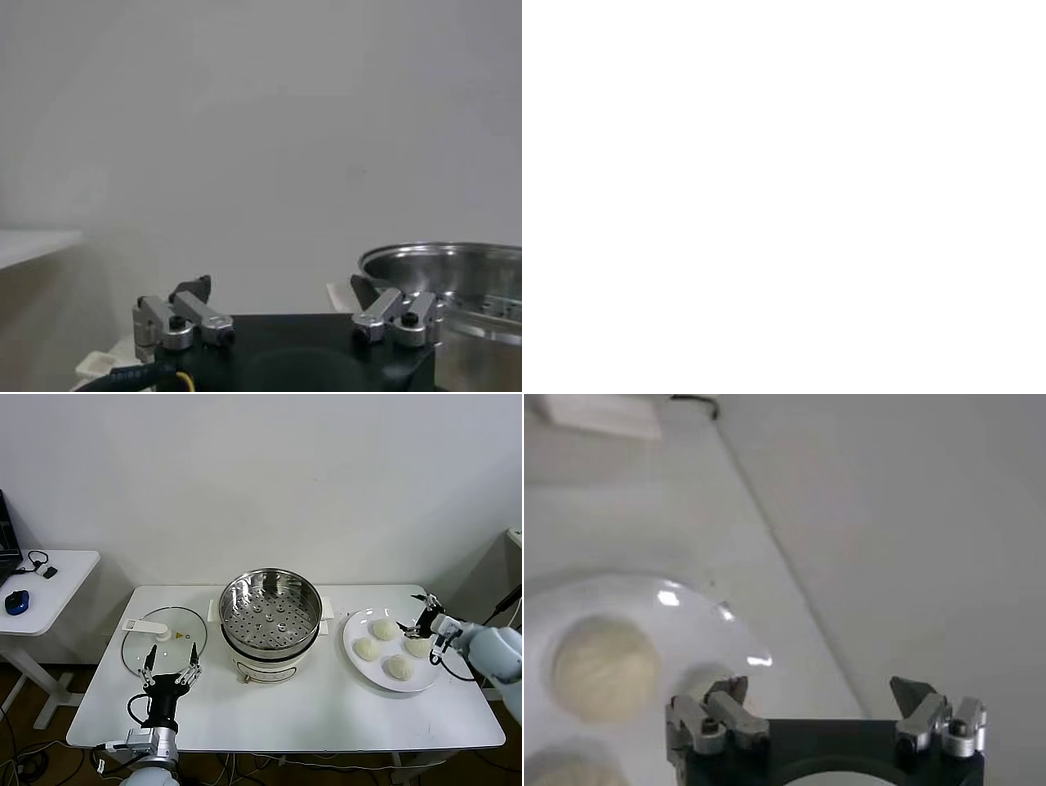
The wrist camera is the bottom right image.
**Question:** How much jaw opening does the baozi at (605, 666) require?
(A) 29mm
(B) 50mm
(C) 17mm
(D) 85mm
**Answer:** (D)

